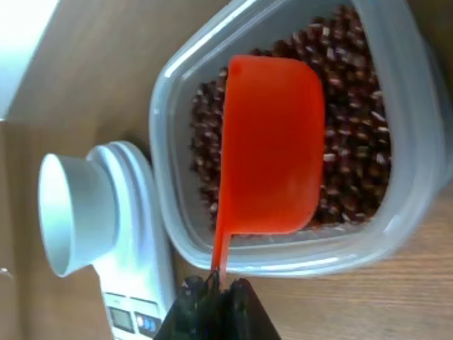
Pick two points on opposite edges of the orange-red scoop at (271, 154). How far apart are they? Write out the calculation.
Actual span ≈ 5.3 cm
Edge pixels: (265, 232), (279, 58)
Span in pixels = √((279 − 265)² + (232 − 58)²) = 175 px
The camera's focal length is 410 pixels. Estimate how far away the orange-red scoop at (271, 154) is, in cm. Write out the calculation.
Distance from the camera = focal length × actual span / span in pixels = 410 × 5.3 / 175 = 12.4 cm
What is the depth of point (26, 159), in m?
0.900
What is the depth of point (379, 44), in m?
0.125
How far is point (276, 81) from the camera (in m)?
0.121
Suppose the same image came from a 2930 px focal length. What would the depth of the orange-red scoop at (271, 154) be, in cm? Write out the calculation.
Distance from the camera = focal length × actual span / span in pixels = 2930 × 5.3 / 175 = 88.7 cm
